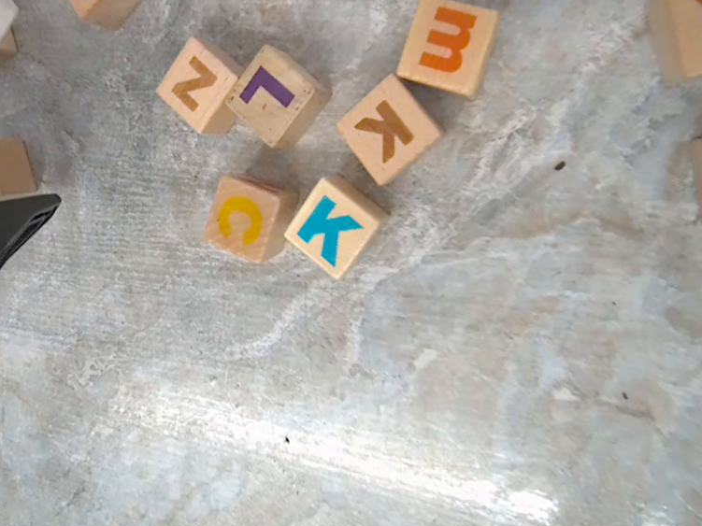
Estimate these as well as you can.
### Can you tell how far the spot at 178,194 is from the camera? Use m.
0.308 m.

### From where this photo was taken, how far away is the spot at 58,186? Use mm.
322 mm from the camera.

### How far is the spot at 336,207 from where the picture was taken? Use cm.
Roughly 26.2 cm.

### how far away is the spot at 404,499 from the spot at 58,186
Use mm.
Looks like 230 mm.

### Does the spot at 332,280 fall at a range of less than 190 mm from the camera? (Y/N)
N

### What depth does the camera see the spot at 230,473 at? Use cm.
The spot at 230,473 sits about 32.4 cm away.

